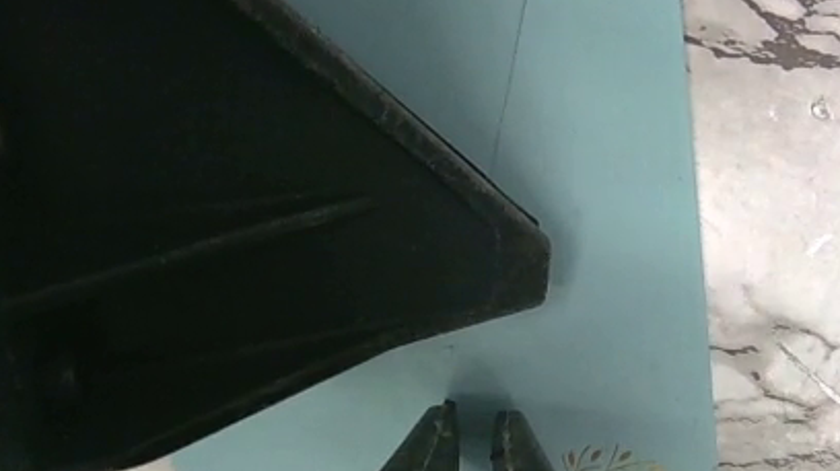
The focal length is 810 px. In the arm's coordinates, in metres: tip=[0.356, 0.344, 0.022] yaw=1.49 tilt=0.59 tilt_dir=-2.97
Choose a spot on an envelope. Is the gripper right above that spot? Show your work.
Envelope: pixel (517, 17)
Where the gripper would land: (482, 418)
Gap right in the image ≈ 0.008 m
Gap up in the image ≈ 0.071 m
Image right, in the arm's axes = (cos(yaw), sin(yaw)) = (cos(1.49), sin(1.49)) = (0.081, 0.997)
Image up, in the arm's axes = (-sin(yaw), cos(yaw)) = (-0.997, 0.081)
Move = gap right * image right + gap up * image up = 0.008 * (0.081, 0.997) + 0.071 * (-0.997, 0.081) = (-0.070, 0.014) m
Goal = tip + move = (0.356, 0.344) + (-0.070, 0.014) = (0.286, 0.358) m
Length of the move = sqrt((-0.070)^2 + 0.014^2) = 0.071 m
Lined up (within 0.02 m)? 0.071 >= 0.02, so no
